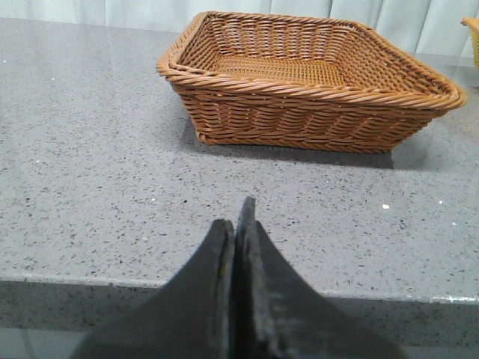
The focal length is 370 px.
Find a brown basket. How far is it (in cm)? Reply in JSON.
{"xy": [361, 81], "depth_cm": 43.9}
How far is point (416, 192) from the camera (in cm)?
27.7
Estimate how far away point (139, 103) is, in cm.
38.9
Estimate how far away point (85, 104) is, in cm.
37.6
